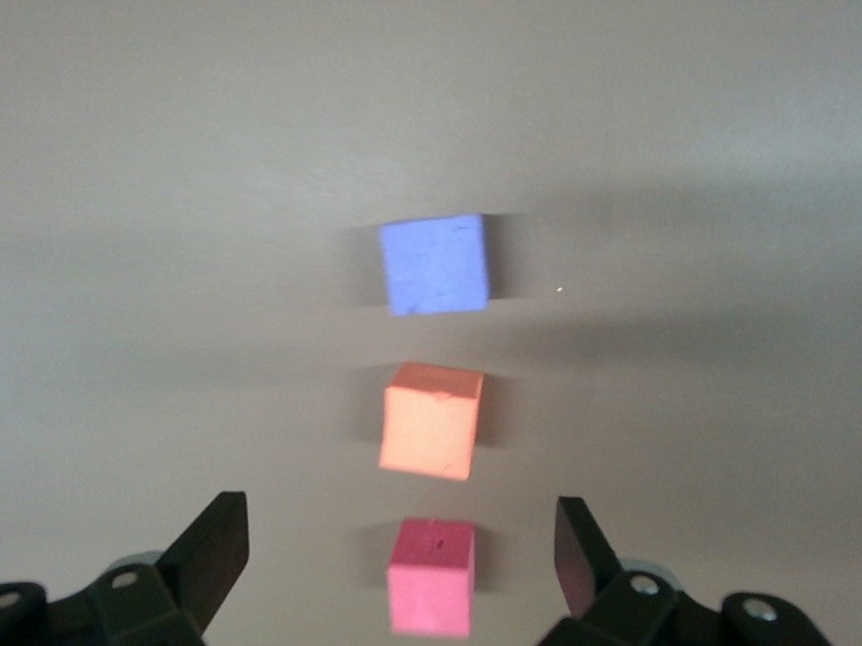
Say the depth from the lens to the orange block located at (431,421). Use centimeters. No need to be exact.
Maybe 35cm.
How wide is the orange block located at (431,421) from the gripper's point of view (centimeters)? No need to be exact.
6cm or so.
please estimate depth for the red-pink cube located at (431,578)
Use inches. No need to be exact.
15in from the camera.
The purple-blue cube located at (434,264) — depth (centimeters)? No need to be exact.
The camera is 32cm from the purple-blue cube located at (434,264).
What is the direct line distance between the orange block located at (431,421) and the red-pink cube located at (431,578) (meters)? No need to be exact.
My estimate is 0.12m.
